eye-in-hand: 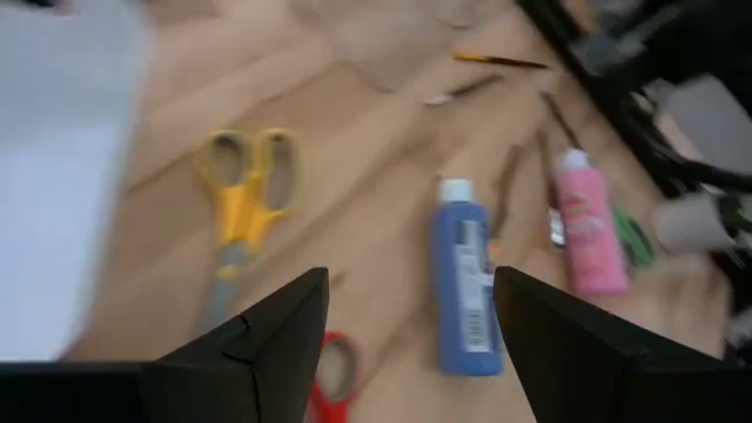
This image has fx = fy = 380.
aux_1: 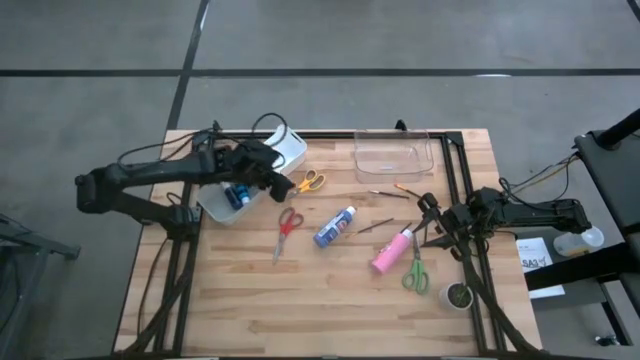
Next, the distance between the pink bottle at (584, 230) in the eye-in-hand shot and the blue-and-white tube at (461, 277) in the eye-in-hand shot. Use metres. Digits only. 0.188
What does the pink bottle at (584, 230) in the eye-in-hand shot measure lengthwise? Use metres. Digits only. 0.166
